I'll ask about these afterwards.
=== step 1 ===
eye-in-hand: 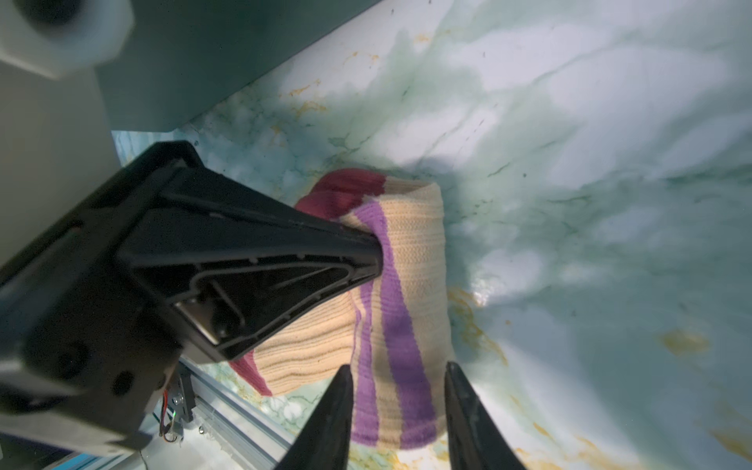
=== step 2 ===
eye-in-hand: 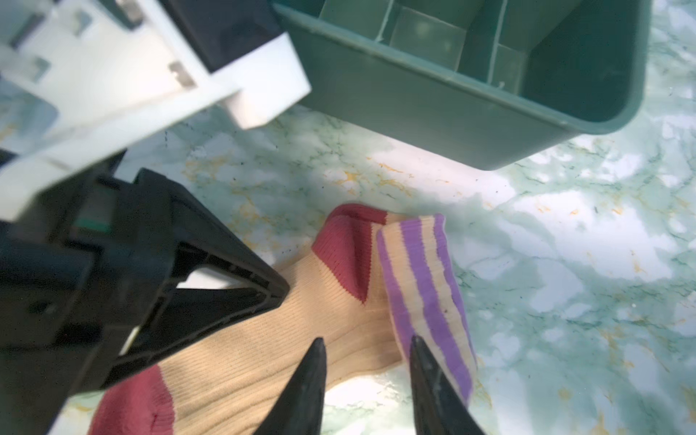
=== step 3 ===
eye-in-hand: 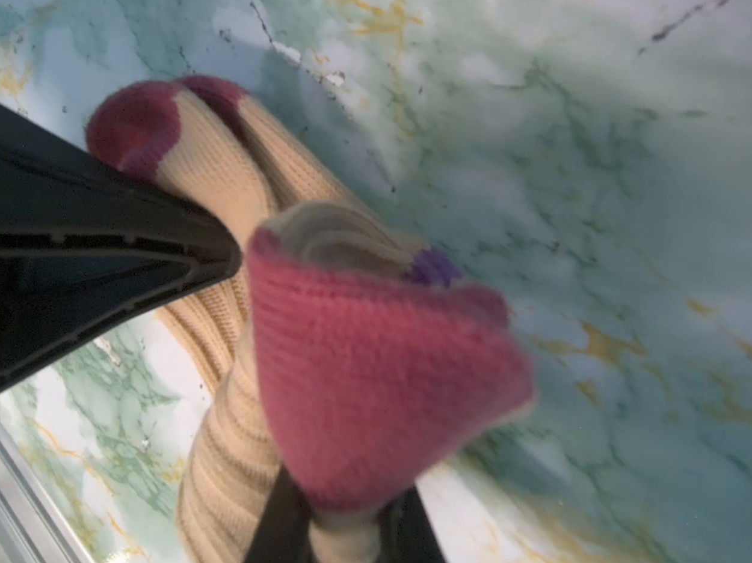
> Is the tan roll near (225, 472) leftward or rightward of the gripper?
left
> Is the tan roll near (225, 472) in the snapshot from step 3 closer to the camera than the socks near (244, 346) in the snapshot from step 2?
yes
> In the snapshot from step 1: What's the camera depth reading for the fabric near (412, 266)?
around 97 mm
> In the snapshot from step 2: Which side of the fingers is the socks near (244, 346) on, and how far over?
left 73 mm
